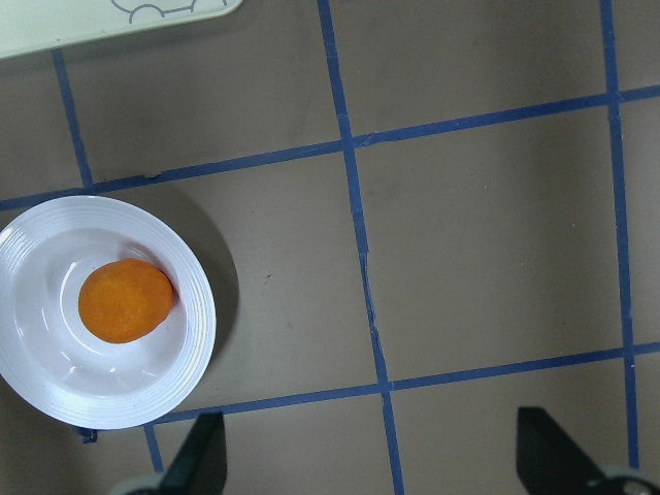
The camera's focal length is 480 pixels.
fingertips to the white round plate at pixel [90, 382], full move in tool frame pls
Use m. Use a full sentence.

It's 0.249 meters to the left, 0.101 meters down and 0.298 meters forward.

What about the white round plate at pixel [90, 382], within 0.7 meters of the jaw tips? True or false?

true

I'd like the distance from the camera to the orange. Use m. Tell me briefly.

Measured from the camera, the orange is 0.394 meters away.

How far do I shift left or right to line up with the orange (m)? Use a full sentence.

The lateral offset of the orange from the gripper fingertips is 0.183 meters to the left.

